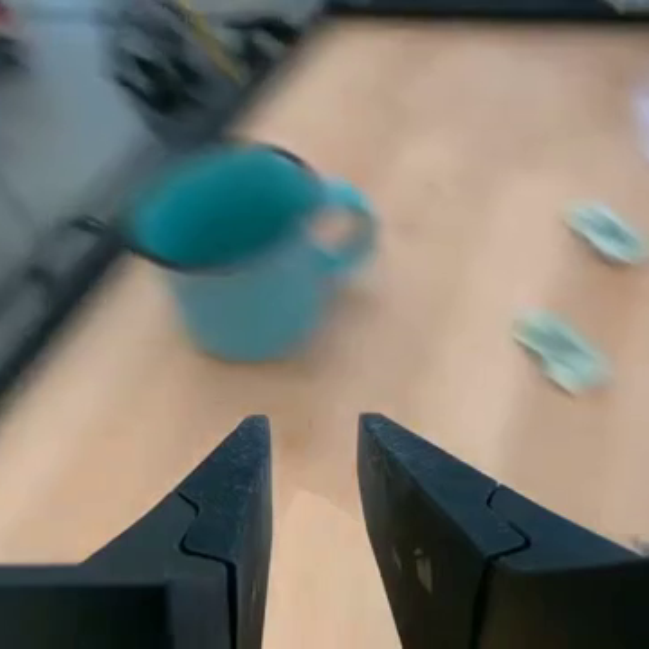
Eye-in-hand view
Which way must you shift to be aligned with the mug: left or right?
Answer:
left
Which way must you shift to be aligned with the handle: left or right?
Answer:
right
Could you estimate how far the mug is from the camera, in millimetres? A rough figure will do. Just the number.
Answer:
389
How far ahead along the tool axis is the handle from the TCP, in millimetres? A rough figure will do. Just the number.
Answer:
285
